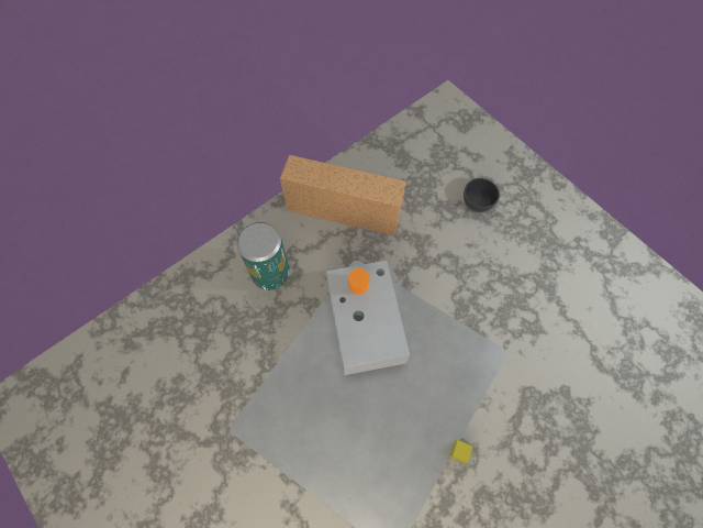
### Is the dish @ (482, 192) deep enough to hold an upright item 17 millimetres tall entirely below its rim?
Yes.

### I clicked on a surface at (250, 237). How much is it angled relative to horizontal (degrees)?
0 degrees.

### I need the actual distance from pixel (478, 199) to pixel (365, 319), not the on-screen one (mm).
329 millimetres.

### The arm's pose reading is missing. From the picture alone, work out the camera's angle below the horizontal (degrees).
66 degrees.

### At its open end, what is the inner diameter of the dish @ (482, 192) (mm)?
57 millimetres.

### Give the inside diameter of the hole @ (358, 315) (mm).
17 millimetres.

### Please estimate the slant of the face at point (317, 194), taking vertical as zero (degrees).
0 degrees.

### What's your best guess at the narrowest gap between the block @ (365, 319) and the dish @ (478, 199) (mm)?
196 millimetres.

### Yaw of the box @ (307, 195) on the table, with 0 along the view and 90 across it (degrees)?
75 degrees.

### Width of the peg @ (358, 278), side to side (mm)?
32 millimetres.

